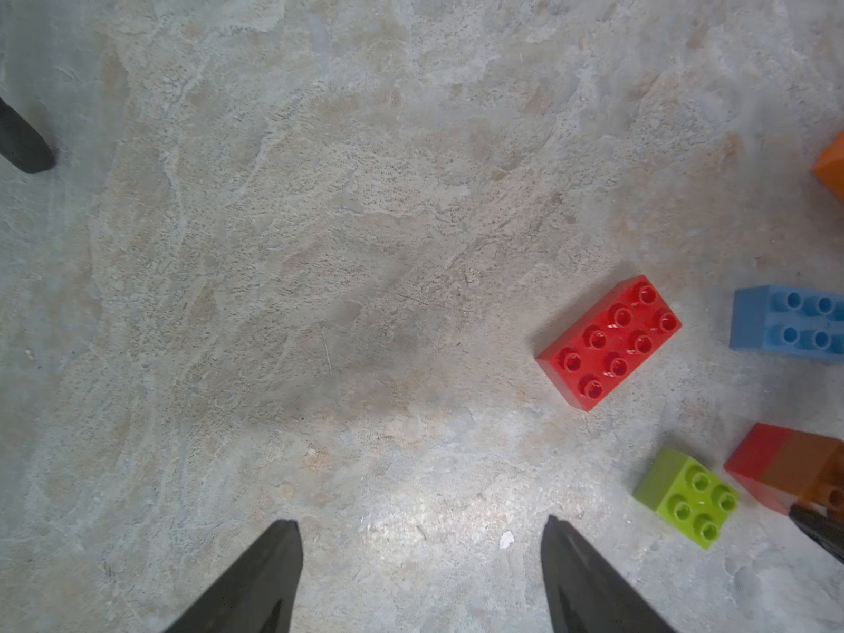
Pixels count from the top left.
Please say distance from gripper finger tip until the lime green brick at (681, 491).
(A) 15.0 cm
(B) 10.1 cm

A

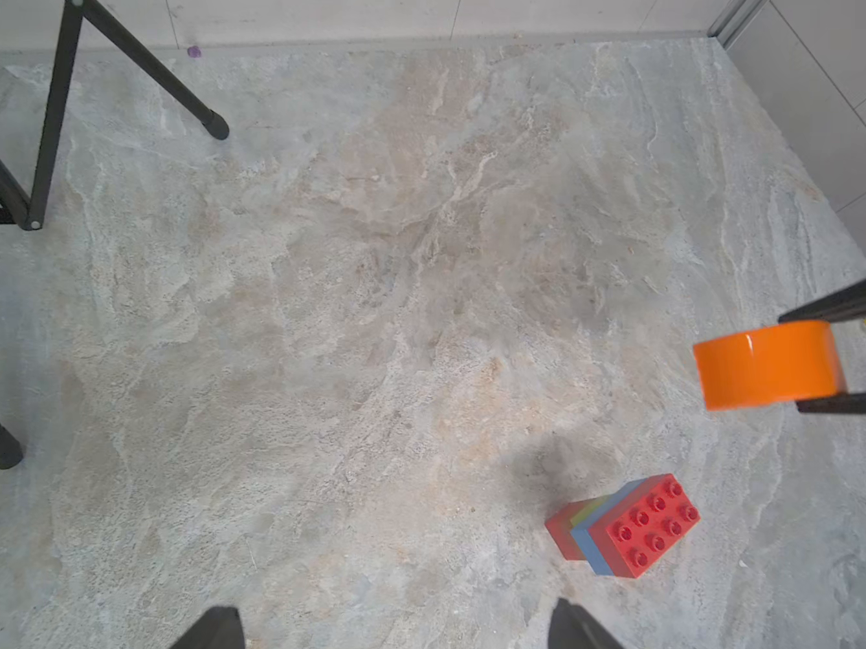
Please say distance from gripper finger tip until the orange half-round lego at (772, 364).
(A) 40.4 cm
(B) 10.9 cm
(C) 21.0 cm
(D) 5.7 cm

C

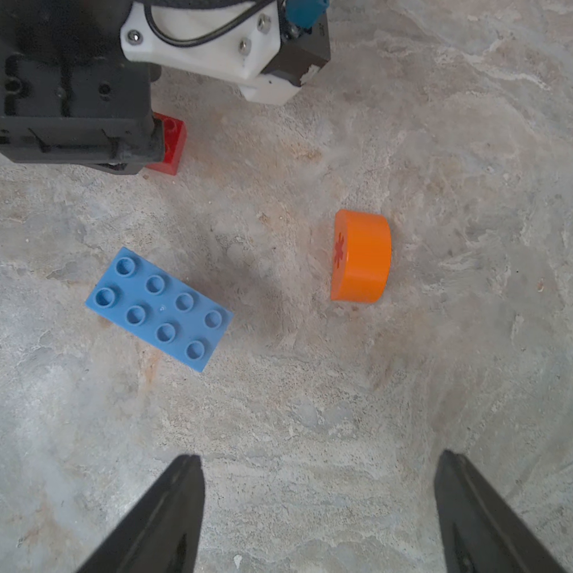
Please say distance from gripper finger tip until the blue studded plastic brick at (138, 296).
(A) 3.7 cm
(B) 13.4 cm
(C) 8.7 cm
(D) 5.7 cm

B

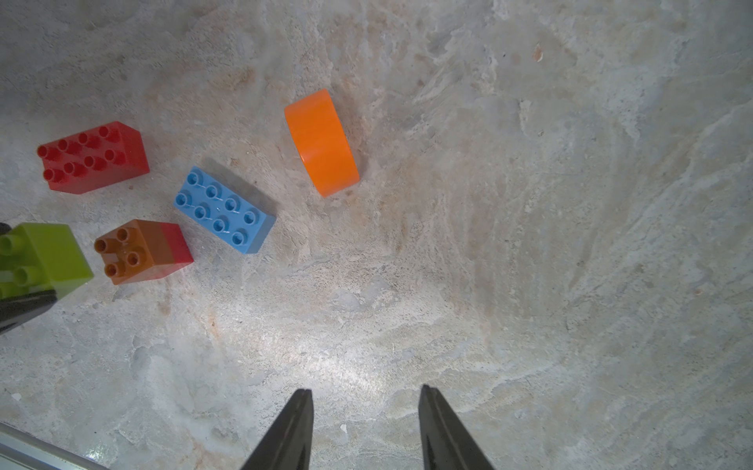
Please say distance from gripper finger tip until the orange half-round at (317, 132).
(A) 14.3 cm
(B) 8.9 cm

A

